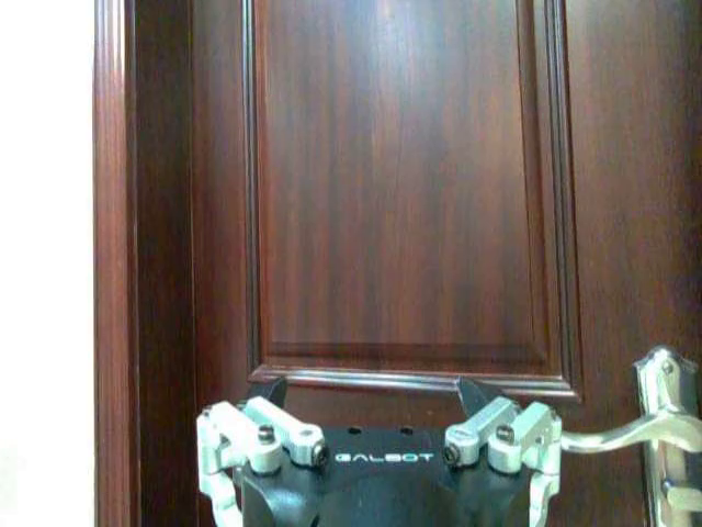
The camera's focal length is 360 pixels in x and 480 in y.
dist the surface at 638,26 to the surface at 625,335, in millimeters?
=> ~235 millimeters
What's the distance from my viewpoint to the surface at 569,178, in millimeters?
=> It's about 382 millimeters away.
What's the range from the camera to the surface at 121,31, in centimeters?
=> Around 52.5 centimeters.
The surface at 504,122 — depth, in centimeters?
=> Its depth is about 41.1 centimeters.
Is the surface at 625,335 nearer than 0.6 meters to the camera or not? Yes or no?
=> yes
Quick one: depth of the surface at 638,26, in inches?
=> Close to 14.2 inches.
